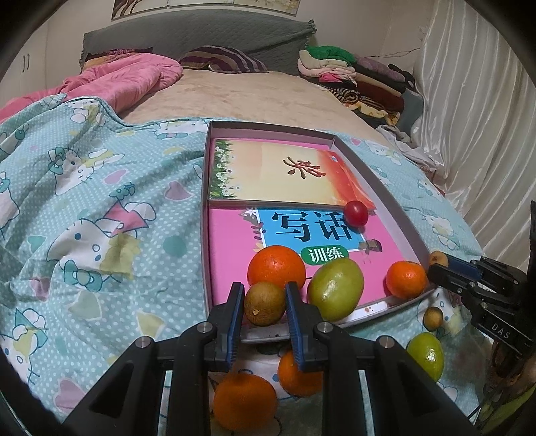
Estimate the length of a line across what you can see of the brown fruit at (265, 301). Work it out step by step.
True size ≈ 2.5 cm
Edge pixels: (265, 281), (265, 326)
Size in pixels = 326 - 281 = 45 px
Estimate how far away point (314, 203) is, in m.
0.219
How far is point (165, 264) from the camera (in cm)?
14.5
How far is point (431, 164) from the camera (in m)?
0.999
